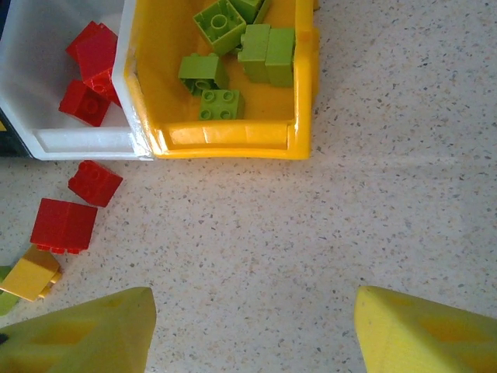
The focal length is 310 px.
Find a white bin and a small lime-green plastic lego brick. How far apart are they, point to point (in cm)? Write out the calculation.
White bin: at (36, 67), depth ≈ 25.4 cm
Small lime-green plastic lego brick: at (223, 104), depth ≈ 24.0 cm
Difference across the image ≈ 16.3 cm
Depth difference = 25.4 − 24.0 = 1.4 cm
Straight-line distance = √(difference across the image² + depth difference²) = √(16.3² + 1.4²) = 16.4 cm
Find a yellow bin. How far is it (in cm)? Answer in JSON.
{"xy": [159, 34], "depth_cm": 21.9}
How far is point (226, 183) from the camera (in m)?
0.25
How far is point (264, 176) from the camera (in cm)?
24.3
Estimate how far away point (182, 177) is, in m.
0.26
